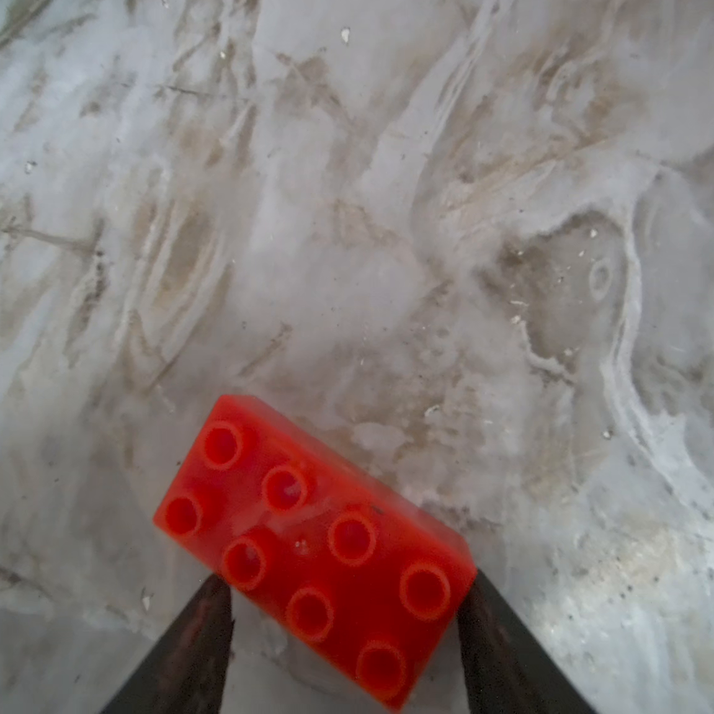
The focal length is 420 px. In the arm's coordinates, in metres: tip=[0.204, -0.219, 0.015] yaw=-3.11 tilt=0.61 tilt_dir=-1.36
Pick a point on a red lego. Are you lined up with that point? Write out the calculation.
Red lego: pixel (357, 570)
Where the gripper would land if lowered straight down: (343, 592)
Gap right in the image ≈ 0.004 m
Gap up in the image ≈ 0.010 m
Image right, in the arm's axes = (cos(yaw), sin(yaw)) = (cos(-3.11), sin(-3.11)) = (-1.000, -0.032)
Image up, in the arm's axes = (-sin(yaw), cos(yaw)) = (0.032, -1.000)
Move = gap right × image right + gap up × image up = 0.004 × (-1.000, -0.032) + 0.010 × (0.032, -1.000) = (-0.004, -0.010) m
New position = tip + move = (0.204, -0.219) + (-0.004, -0.010) = (0.200, -0.229) m
Distance to move = √((-0.004)² + (-0.010)²) = 0.011 m
Lined up (within 0.02 m)? 0.011 < 0.02, so yes
